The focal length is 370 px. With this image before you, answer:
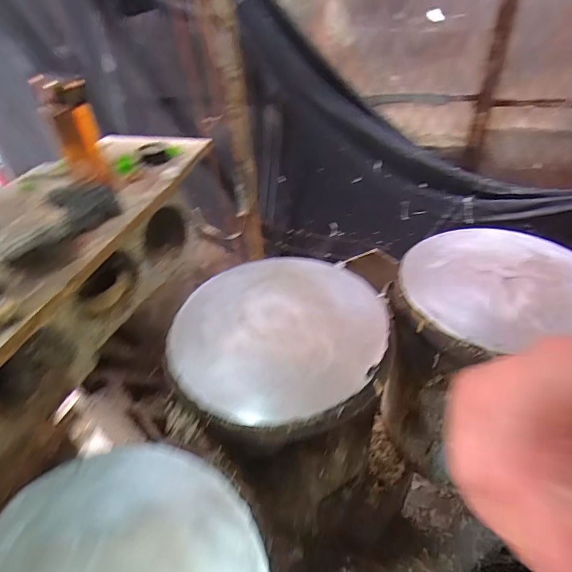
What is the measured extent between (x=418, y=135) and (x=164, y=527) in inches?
54.10

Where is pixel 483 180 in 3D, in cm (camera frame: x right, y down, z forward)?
(68.1, -36.4, 129.5)

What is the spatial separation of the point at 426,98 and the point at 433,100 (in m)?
0.037

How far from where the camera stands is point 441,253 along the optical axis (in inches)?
30.37

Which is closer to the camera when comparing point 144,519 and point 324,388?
point 144,519

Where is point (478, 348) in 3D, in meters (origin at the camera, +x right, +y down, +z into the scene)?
(0.301, 0.098, 0.585)

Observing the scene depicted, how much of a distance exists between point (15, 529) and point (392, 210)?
1335 millimetres

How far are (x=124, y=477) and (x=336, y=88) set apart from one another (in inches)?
48.68

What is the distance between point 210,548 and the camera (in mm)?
400

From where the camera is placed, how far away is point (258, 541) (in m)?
0.404

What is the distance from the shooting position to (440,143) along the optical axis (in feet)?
4.499

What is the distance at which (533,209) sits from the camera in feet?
4.125

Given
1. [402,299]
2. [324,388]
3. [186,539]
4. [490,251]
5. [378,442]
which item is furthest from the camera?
[378,442]

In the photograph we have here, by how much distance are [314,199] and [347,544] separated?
1156 millimetres

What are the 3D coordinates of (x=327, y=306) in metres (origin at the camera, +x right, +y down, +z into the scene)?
(0.074, 0.037, 0.670)

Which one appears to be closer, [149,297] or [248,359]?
[248,359]

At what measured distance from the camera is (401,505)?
45.61 inches

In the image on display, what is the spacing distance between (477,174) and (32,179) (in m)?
1.356

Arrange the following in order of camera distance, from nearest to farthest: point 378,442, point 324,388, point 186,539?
point 186,539, point 324,388, point 378,442

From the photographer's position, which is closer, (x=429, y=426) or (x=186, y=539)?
(x=186, y=539)

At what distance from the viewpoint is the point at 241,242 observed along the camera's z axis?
4.055ft

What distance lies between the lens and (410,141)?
134.3 cm

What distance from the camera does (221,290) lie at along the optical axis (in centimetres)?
73.5
